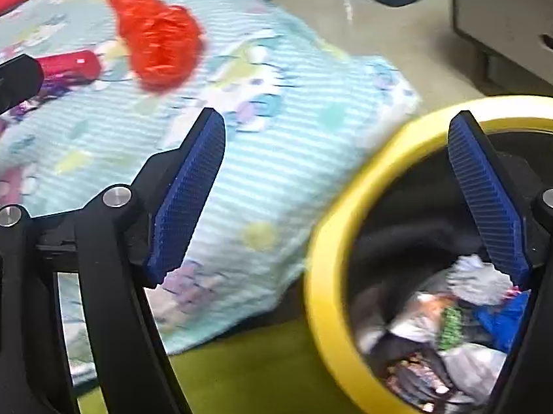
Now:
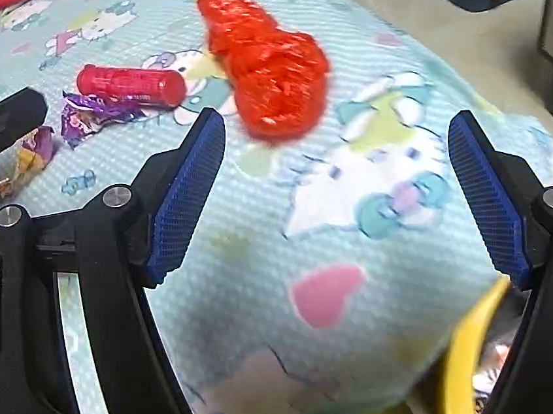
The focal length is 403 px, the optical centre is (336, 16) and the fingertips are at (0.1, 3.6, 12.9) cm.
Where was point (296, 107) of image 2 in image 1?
[171, 59]
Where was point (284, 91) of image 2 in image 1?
[163, 47]
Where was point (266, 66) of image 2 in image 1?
[149, 31]
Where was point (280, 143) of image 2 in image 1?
[164, 91]
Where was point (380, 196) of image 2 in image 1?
[228, 113]
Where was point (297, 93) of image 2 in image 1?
[172, 48]
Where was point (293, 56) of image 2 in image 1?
[169, 21]
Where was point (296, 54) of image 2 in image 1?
[170, 19]
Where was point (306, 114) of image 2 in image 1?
[181, 65]
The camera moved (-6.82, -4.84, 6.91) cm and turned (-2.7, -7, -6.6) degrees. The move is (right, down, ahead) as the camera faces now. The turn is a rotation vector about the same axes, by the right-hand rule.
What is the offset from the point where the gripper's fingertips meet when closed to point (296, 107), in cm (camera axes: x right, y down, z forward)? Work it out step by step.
Match in image 1: (171, 59)
Lens distortion: small
Corrected for the turn = (171, 59) rotated by (2.7, 7, 6.6) degrees = (224, 23)
Parallax in y = 23 − 107 = -84 px
Pixels from centre = 23 − 16 = 7 px
Depth = (focal length × move down − pixels from centre × move ahead) ÷ parallax = (403 × (-4.84) − 7 × 6.91) ÷ (-84) = (-1950.52 − 48.37) ÷ (-84) = -1998.89 ÷ (-84) = 23.8 cm
Right of the camera = (x − centre x) × depth ÷ focal length = (296 − 336) × 23.8 ÷ 403 = -2.4 cm
Down from the camera = (y − centre y) × depth ÷ focal length = (107 − 16) × 23.8 ÷ 403 = 5.4 cm
From the fingertips = (right, down, depth) − fingertips = (-2.4, 5.4, 23.8) − (0.1, 3.6, 12.9) = (-2.5, 1.8, 10.9) cm
If I closed now, would that point be between the fingertips? no
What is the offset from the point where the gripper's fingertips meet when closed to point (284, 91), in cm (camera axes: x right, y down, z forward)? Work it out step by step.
Match in image 1: (163, 47)
Lens distortion: noticeable, but triangulation still works here
Corrected for the turn = (163, 47) rotated by (2.7, 7, 6.6) degrees = (218, 11)
Parallax in y = 11 − 91 = -80 px
Pixels from centre = 11 − 16 = -5 px
Depth = (focal length × move down − pixels from centre × move ahead) ÷ parallax = (403 × (-4.84) − (-5) × 6.91) ÷ (-80) = (-1950.52 − (-34.55)) ÷ (-80) = -1915.97 ÷ (-80) = 23.9 cm
Right of the camera = (x − centre x) × depth ÷ focal length = (284 − 336) × 23.9 ÷ 403 = -3.1 cm
Down from the camera = (y − centre y) × depth ÷ focal length = (91 − 16) × 23.9 ÷ 403 = 4.4 cm
From the fingertips = (right, down, depth) − fingertips = (-3.1, 4.4, 23.9) − (0.1, 3.6, 12.9) = (-3.2, 0.8, 11.0) cm
If I closed now, would that point be between the fingertips? no
